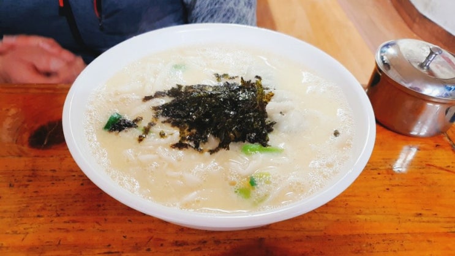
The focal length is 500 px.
camera depth of the green vegetable piece seen at (259, 149) - 14 inches
measured distance the green vegetable piece seen at (259, 149) to the point at (272, 38) - 5 inches
distance camera to the point at (428, 210) - 15 inches
